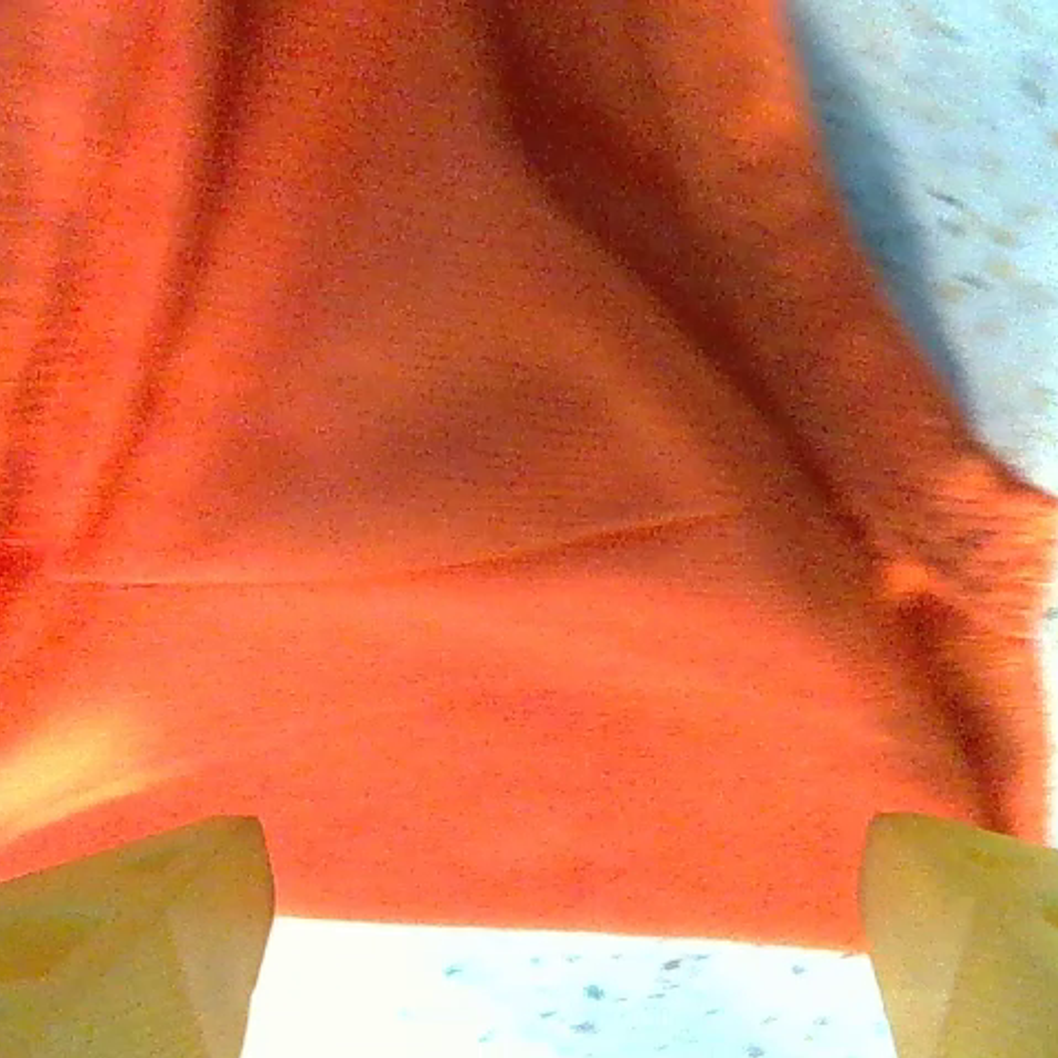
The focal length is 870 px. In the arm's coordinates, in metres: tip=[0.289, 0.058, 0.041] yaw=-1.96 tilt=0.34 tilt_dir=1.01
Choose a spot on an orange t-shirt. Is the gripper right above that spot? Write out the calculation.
Orange t-shirt: pixel (403, 440)
Going straight down, the gripper lands at: (637, 700)
Error right in the picture ~ -0.033 m
Error up in the picture ~ 0.035 m
Picture right, in the arm's axes = (cos(yaw), sin(yaw)) = (cos(-1.96), sin(-1.96)) = (-0.379, -0.925)
Picture up, in the arm's axes = (-sin(yaw), cos(yaw)) = (0.925, -0.379)
Move = error right * picture right + error up * picture up = -0.033 * (-0.379, -0.925) + 0.035 * (0.925, -0.379) = (0.045, 0.017) m
New position = tip + move = (0.289, 0.058) + (0.045, 0.017) = (0.334, 0.075) m
Length of the move = sqrt(0.045**2 + 0.017**2) = 0.048 m
Lined up (within 0.02 m)? 0.048 >= 0.02, so no
